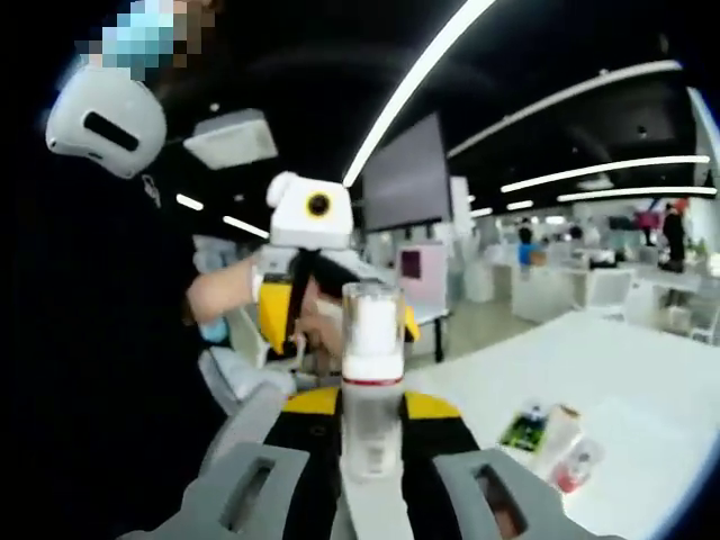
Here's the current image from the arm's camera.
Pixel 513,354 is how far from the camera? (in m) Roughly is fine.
Roughly 0.66 m
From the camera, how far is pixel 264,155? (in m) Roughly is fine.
Roughly 2.44 m
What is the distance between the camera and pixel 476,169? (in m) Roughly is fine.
Roughly 4.19 m
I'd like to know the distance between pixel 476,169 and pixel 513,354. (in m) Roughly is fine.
Roughly 4.65 m
